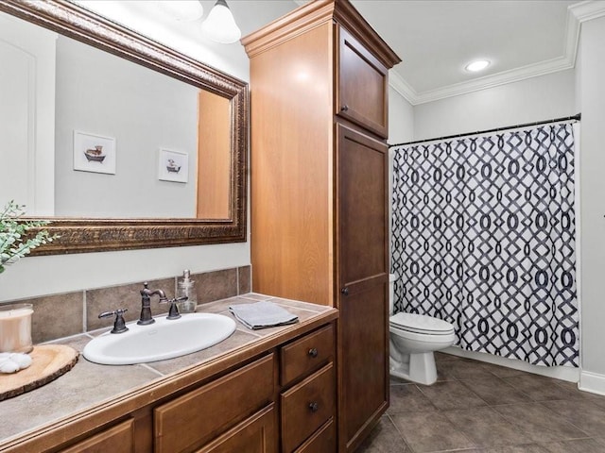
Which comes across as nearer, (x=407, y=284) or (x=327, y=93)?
(x=327, y=93)

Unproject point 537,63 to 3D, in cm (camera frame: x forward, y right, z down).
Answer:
(298, 209, -145)

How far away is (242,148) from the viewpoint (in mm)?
1722

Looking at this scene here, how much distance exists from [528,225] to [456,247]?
0.54 meters

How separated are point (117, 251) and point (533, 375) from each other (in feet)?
9.78

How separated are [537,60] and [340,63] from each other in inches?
97.7

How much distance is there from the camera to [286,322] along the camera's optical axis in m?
1.23

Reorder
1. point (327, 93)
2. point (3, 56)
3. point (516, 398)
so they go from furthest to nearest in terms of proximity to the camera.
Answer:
1. point (516, 398)
2. point (327, 93)
3. point (3, 56)

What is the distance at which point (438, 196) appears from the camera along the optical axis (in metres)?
2.89

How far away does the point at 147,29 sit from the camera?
4.44 feet

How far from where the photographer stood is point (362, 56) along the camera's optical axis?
168 cm

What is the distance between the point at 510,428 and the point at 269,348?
171 centimetres

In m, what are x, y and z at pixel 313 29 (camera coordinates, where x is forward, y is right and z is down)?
(1.52, 0.05, -0.90)

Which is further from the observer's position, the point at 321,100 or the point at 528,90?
the point at 528,90

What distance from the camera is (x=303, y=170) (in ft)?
5.10

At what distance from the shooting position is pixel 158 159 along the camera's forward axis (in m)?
1.41

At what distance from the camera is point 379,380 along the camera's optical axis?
6.15 feet

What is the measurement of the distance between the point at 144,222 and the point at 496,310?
2.62 m

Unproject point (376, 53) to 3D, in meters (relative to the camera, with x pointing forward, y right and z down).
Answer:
(1.80, 0.40, -0.94)

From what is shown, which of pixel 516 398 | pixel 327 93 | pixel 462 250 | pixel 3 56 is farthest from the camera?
pixel 462 250

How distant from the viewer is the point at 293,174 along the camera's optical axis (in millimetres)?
1591

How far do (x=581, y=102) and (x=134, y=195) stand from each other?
290 cm

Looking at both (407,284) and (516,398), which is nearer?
(516,398)
